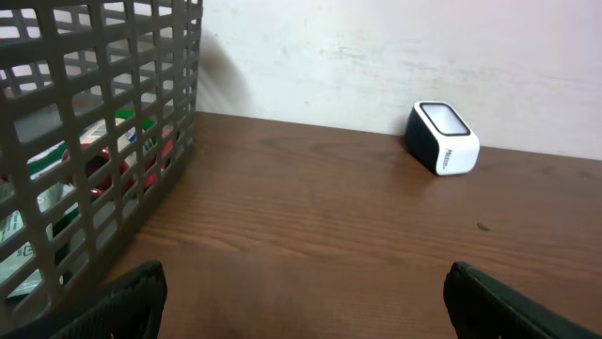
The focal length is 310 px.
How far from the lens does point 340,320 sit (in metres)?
0.264

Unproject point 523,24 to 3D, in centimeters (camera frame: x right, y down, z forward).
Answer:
(38.1, -25.3, 52.3)

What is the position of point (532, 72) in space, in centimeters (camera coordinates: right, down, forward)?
(43.0, -18.2, 56.7)

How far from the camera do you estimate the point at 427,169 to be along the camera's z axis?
1.714 ft

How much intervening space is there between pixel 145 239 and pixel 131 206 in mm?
41

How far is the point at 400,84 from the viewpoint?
580 mm

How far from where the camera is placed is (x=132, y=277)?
3.11 inches

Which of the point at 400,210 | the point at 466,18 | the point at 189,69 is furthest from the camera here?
the point at 466,18

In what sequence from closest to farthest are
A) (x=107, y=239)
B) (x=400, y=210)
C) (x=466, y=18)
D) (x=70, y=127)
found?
(x=70, y=127), (x=107, y=239), (x=400, y=210), (x=466, y=18)

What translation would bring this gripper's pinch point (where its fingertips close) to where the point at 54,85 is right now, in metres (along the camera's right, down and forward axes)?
(-0.132, -0.079, 0.066)

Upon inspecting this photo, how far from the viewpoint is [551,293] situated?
0.320m

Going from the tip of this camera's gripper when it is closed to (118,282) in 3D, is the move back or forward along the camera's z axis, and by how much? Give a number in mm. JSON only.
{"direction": "back", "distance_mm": 20}

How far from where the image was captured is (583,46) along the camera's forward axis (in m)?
0.542

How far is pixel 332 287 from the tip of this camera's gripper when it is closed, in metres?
0.214

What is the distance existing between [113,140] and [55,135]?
0.059 m

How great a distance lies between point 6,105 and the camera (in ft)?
0.450

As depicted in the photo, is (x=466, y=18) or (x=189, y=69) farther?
(x=466, y=18)

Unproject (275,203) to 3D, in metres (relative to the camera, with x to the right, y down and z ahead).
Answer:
(-0.036, 0.043, 0.391)

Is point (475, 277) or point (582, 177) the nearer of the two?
point (475, 277)

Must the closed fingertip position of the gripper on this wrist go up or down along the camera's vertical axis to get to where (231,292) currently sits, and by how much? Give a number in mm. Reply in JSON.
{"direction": "down", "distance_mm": 76}

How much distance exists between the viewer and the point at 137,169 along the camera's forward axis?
0.930 feet

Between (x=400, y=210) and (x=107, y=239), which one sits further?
(x=400, y=210)

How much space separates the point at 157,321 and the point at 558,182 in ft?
2.218

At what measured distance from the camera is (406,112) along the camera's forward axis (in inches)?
24.00

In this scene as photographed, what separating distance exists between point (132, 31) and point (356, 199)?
31.5cm

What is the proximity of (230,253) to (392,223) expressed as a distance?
0.661 ft

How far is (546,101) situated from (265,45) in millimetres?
555
